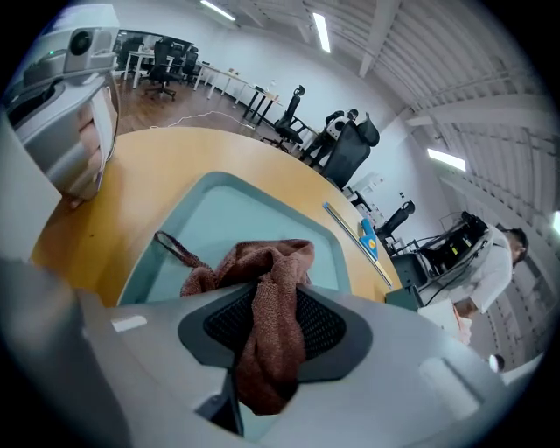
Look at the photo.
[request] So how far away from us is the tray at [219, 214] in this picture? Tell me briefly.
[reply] Depth: 5.5 in.
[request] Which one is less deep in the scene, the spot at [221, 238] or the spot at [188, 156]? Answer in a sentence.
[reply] The spot at [221, 238] is in front.
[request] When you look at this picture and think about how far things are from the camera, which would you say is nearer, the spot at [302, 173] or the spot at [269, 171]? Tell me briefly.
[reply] Going with the spot at [269, 171].
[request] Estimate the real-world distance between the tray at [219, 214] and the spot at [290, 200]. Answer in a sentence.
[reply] It comes to 5.4 in.
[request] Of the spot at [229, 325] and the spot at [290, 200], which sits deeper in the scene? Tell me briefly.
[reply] Farther: the spot at [290, 200]
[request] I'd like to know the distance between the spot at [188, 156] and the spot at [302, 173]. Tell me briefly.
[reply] Looks like 11.2 in.
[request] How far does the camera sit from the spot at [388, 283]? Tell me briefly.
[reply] Maybe 12.3 in.
